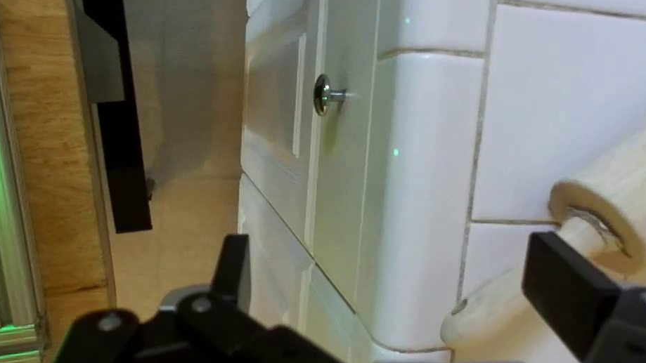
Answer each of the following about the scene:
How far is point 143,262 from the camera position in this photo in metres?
1.139

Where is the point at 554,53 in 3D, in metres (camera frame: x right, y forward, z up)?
(0.118, 0.272, 0.065)

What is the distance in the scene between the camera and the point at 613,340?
0.319 feet

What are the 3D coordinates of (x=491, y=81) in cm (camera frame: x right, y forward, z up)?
(8.4, 26.5, 5.0)

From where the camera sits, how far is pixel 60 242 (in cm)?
41.3

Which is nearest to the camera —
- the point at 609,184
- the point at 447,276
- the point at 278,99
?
the point at 609,184

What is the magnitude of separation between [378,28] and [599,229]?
0.158 metres

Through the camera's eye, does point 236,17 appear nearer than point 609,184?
No

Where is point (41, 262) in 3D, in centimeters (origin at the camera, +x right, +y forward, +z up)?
(-23.2, 41.1, -6.6)

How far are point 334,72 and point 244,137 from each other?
614 millimetres

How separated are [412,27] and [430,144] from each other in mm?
58

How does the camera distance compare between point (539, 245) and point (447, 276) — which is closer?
point (539, 245)

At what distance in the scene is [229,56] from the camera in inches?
44.63

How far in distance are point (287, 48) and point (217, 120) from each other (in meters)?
0.582

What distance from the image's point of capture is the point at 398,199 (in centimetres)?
27.0

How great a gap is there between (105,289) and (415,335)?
0.280 m

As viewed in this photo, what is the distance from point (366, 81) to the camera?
328 millimetres

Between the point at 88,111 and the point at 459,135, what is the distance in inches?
12.54

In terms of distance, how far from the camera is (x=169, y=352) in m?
0.109

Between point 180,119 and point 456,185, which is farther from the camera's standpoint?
point 180,119

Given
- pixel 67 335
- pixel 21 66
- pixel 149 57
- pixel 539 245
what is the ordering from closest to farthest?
pixel 67 335
pixel 539 245
pixel 21 66
pixel 149 57

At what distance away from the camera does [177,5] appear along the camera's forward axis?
1.089 metres

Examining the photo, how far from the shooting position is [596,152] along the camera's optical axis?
0.945ft
